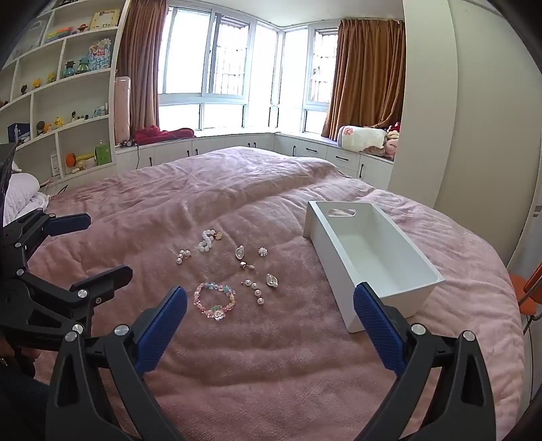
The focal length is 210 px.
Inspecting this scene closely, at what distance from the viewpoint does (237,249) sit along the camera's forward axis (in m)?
0.428

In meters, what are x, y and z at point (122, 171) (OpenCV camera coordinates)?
(-1.133, -0.411, 1.257)

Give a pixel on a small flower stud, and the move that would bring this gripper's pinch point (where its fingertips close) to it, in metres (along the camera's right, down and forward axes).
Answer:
(263,251), offset (-0.018, 0.018, 0.312)

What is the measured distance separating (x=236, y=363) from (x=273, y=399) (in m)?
0.075

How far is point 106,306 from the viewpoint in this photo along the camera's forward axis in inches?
10.24

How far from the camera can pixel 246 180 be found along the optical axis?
70.2cm

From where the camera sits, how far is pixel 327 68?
2.206 meters

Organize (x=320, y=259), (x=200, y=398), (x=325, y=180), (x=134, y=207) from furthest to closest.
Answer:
(x=325, y=180) > (x=134, y=207) > (x=320, y=259) > (x=200, y=398)

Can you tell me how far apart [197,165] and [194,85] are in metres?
1.641

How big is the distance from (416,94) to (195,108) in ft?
7.332

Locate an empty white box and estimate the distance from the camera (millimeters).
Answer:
(369, 261), 449 millimeters

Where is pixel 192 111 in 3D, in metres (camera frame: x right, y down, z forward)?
(-0.923, -1.339, 2.048)

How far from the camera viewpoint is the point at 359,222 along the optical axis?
0.515 metres

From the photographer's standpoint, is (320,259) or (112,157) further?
(112,157)

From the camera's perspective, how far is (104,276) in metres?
0.108

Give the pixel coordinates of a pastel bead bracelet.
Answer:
(214,301)

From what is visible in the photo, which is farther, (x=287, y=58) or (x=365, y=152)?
(x=287, y=58)

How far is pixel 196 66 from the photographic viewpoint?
1.783 m

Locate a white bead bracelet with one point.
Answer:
(207,241)

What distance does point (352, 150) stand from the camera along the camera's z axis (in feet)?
5.569

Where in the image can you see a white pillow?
(23,193)

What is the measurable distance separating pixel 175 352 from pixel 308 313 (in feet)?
0.737
